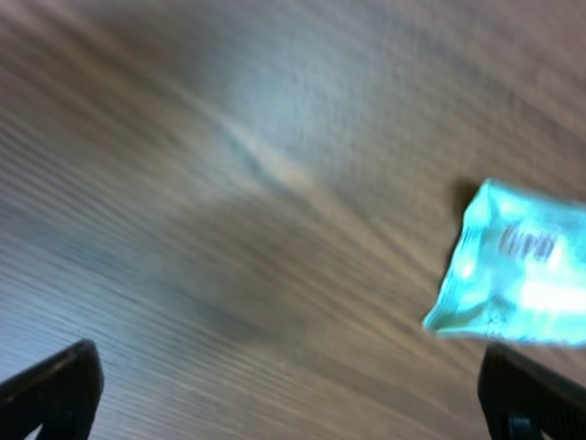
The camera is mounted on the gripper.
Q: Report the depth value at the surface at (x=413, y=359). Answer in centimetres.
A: It's 23 centimetres away.
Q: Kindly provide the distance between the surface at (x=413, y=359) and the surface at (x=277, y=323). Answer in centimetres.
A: About 9 centimetres apart.
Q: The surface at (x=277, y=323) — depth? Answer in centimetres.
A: Roughly 20 centimetres.
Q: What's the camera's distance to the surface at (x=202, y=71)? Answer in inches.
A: Its depth is about 6 inches.
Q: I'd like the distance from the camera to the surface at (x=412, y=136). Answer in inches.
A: Estimated at 7 inches.
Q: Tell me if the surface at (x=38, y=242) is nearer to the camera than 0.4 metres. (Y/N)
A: Y.
